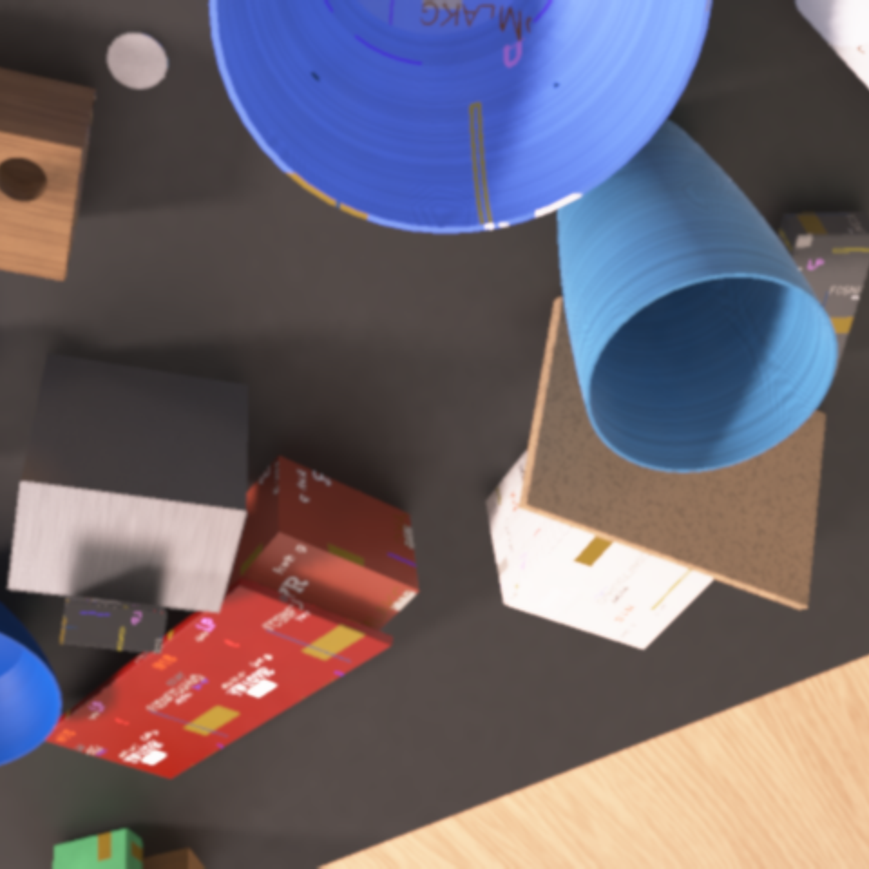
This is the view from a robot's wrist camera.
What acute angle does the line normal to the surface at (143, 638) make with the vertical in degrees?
44
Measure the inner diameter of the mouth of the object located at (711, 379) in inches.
3
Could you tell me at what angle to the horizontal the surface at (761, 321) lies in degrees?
85
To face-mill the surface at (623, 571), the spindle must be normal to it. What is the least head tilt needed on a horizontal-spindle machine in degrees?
90
